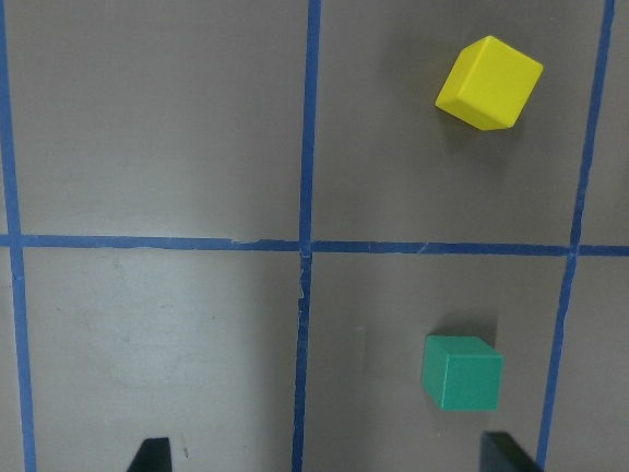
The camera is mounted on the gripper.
open gripper how much for the green cube at (x=462, y=368)? [centimetres] A rough figure will do. Just the number. 7
please estimate depth for the green cube at (x=462, y=368)
[centimetres] A rough figure will do. Just the number. 42
